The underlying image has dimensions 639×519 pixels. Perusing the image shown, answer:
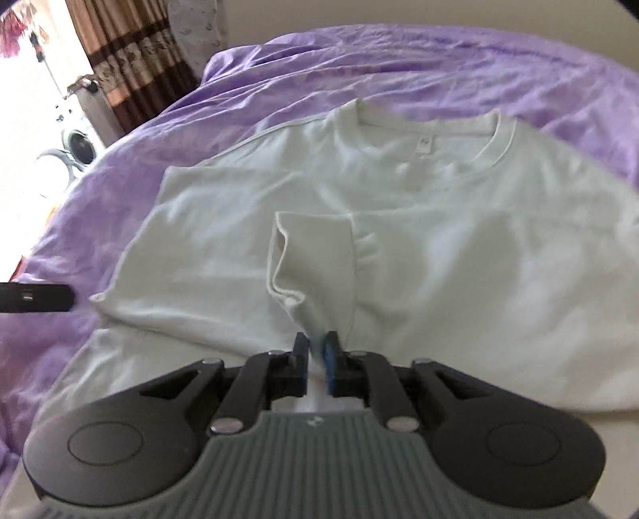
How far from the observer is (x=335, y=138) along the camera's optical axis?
26.4 centimetres

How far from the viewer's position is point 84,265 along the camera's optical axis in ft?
0.873

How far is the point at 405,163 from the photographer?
0.767 feet

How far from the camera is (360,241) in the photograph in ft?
0.616

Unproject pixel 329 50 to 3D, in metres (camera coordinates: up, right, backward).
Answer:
(0.420, 0.025, -0.458)

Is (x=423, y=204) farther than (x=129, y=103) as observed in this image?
No

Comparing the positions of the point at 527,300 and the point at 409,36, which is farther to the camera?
the point at 409,36

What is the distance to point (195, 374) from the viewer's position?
0.079 m

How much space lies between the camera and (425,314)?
161 millimetres

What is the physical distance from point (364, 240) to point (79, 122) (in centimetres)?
219.6

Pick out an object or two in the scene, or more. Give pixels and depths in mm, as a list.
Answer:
- white T-shirt [459,240]: 182 mm

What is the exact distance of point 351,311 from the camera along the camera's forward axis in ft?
0.487

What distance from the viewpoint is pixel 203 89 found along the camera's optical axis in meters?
0.463

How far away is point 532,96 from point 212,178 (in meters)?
0.439

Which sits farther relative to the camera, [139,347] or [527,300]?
[139,347]

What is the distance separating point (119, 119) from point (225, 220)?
1459 millimetres

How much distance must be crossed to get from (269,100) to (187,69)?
5.127ft

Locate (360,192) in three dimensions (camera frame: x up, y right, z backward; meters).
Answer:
(0.060, 0.034, -0.224)
